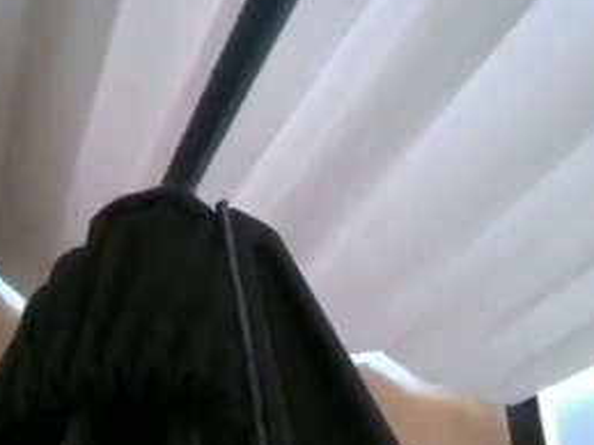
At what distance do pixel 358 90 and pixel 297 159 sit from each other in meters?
0.141

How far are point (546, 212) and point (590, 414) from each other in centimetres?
54.2

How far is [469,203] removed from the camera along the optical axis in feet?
3.637

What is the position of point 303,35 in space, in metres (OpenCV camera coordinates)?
(0.004, -0.202, 0.845)

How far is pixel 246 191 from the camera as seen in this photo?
106.7 centimetres

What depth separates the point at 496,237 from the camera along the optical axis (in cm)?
117.8

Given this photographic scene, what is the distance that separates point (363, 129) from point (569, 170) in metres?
0.270

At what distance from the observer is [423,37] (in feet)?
2.875

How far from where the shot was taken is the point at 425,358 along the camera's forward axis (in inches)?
60.94

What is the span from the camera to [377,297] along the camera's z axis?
4.370ft

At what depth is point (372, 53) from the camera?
88.7 centimetres

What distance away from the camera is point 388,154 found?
102.0 cm

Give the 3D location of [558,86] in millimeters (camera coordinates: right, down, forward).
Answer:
(288, -152, 927)

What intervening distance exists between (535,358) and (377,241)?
19.66 inches

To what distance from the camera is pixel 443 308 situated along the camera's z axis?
137.9cm

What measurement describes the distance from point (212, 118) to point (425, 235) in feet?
2.754

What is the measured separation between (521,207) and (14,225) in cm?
75.6

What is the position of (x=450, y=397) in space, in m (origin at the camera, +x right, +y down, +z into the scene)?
(0.314, 0.371, 1.637)
